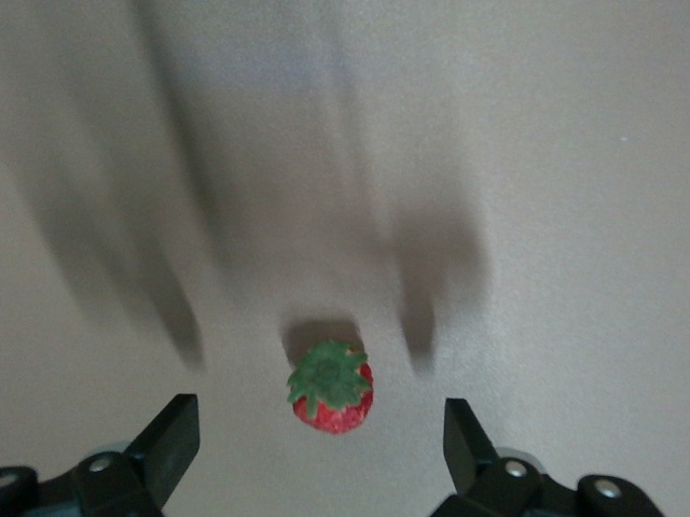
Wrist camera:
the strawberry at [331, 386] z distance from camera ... 15.6 cm
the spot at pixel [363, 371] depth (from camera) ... 16.0 cm
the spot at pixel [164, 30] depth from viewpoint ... 12.9 cm
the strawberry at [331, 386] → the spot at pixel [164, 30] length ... 13.2 cm
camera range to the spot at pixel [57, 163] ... 14.3 cm
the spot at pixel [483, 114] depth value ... 13.5 cm
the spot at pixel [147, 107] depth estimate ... 13.6 cm
